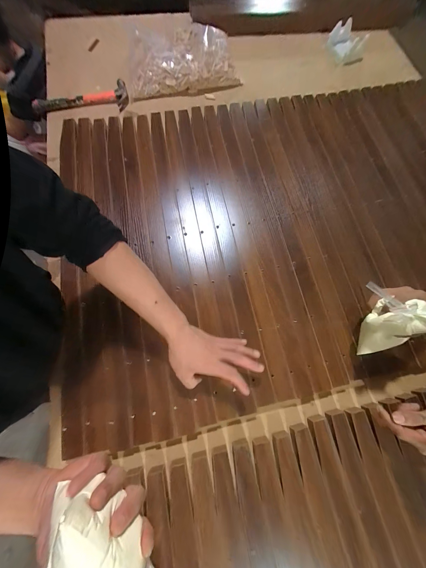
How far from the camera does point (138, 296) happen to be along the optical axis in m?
0.349

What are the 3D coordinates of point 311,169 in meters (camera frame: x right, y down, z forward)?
(0.325, -0.374, 0.696)

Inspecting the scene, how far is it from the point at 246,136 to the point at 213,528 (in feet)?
2.911

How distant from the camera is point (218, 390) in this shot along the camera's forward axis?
1.359 ft

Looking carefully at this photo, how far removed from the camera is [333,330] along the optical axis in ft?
1.535

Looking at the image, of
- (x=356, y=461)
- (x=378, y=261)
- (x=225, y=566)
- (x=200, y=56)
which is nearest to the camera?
(x=225, y=566)

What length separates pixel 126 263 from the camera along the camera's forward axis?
33.2 cm

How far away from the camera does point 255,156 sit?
25.26 inches

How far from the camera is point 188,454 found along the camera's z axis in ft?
1.290

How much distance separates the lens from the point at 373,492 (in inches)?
14.64

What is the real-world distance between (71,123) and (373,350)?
0.932m

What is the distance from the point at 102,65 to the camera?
0.660 m

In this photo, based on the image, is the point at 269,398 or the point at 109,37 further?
the point at 109,37

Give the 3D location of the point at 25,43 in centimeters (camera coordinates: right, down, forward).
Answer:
(-82.7, -106.2, 93.5)

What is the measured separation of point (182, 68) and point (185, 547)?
3.569 feet

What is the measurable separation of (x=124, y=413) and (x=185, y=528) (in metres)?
0.205

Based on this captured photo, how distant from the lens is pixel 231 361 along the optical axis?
0.381 m

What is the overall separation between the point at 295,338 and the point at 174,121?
689 millimetres

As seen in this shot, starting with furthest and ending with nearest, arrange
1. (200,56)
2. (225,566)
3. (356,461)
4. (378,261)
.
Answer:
1. (200,56)
2. (378,261)
3. (356,461)
4. (225,566)

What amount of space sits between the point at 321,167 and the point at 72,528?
0.909 meters

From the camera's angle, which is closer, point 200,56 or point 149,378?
point 149,378

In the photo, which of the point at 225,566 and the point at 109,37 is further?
the point at 109,37

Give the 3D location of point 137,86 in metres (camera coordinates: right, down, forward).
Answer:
(-0.225, -0.586, 0.629)
